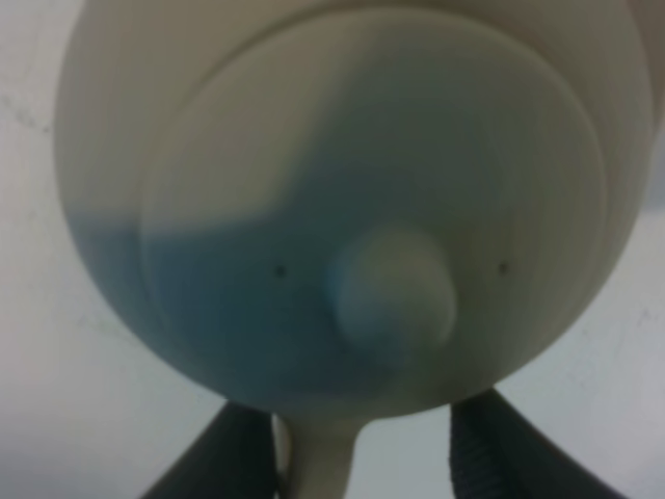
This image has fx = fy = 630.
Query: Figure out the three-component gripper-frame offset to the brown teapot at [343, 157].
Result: Left 0.2 centimeters, up 5.5 centimeters, back 2.7 centimeters
